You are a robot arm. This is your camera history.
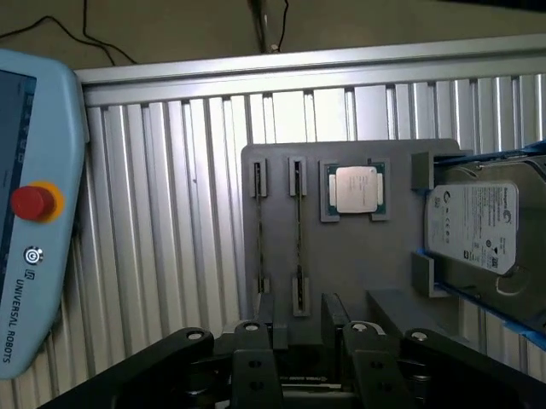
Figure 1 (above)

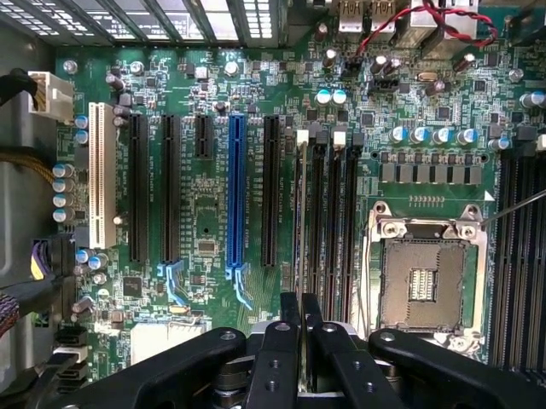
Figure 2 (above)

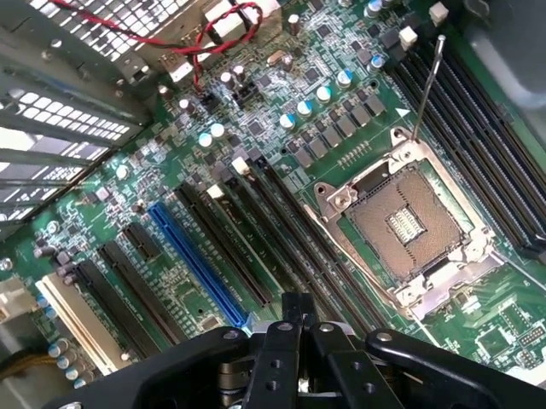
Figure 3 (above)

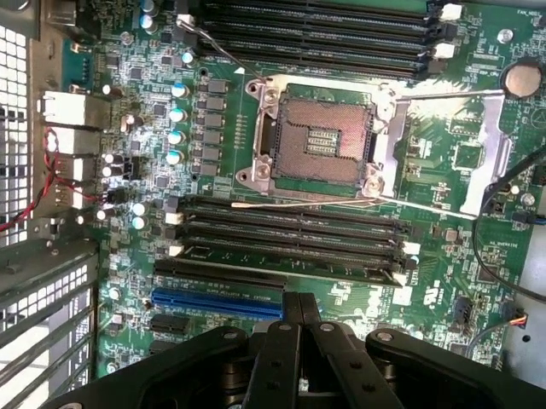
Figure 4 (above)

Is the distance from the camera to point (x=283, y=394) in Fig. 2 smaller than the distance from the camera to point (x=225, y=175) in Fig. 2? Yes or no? Yes
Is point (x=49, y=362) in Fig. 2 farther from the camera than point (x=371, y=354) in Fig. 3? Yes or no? Yes
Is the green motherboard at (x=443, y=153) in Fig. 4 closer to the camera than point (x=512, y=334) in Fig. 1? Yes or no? Yes
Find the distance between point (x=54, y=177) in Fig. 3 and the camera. 19.2 centimeters
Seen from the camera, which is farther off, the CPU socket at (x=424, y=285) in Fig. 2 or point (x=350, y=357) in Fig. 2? The CPU socket at (x=424, y=285) in Fig. 2
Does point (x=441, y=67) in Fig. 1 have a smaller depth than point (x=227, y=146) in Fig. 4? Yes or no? No
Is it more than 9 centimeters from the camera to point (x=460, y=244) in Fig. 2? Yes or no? Yes
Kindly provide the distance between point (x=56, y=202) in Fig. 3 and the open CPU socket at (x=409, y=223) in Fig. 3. 22.3 centimeters
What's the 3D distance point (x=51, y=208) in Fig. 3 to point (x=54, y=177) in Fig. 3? 3.4 centimeters
